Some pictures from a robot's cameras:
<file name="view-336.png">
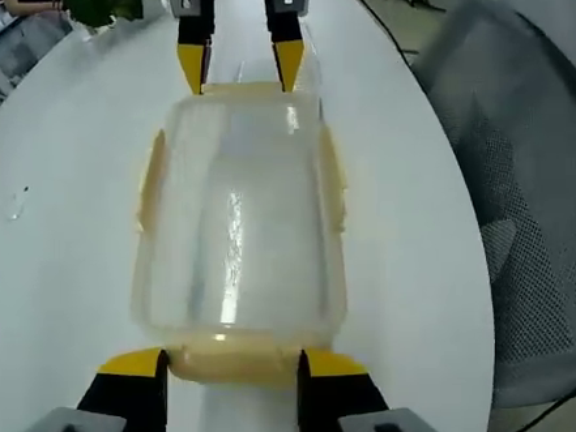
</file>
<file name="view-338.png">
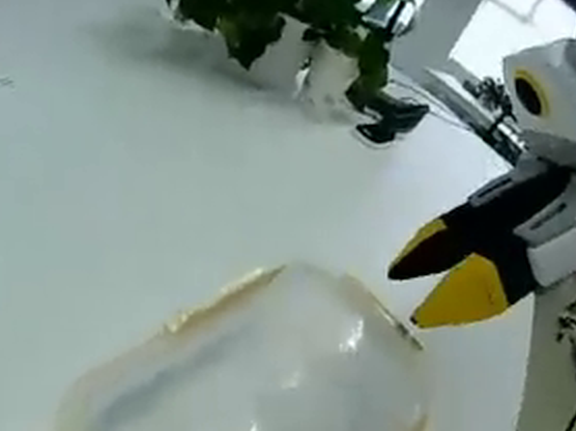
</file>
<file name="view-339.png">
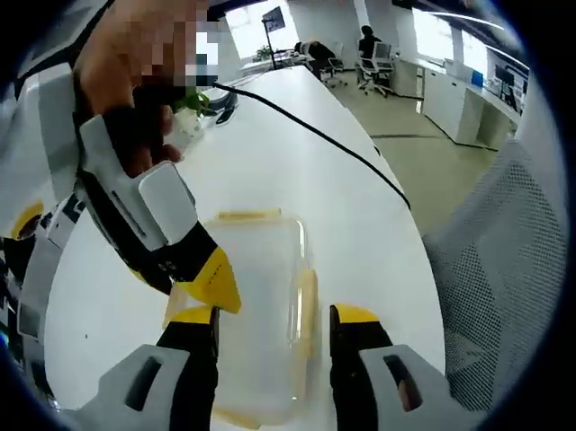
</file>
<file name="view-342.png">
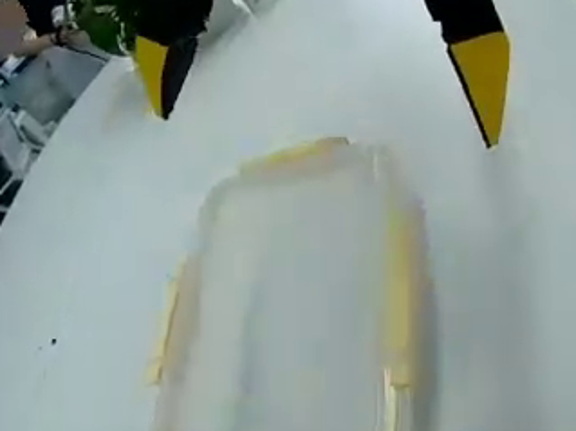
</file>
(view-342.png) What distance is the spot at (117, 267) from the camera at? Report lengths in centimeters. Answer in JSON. {"result_cm": 36.1}
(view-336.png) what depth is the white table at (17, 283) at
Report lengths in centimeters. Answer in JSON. {"result_cm": 21.4}
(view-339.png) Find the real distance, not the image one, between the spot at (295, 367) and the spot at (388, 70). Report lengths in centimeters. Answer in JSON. {"result_cm": 331.0}
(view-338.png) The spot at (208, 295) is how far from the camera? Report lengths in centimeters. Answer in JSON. {"result_cm": 27.4}
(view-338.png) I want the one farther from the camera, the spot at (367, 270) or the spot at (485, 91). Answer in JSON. {"result": "spot at (485, 91)"}
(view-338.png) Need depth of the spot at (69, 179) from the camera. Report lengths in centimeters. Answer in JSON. {"result_cm": 29.9}
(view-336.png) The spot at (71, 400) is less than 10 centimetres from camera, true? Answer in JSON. {"result": false}
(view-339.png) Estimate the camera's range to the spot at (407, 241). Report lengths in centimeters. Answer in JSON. {"result_cm": 18.9}
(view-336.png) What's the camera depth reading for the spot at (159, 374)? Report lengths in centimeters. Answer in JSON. {"result_cm": 8.0}
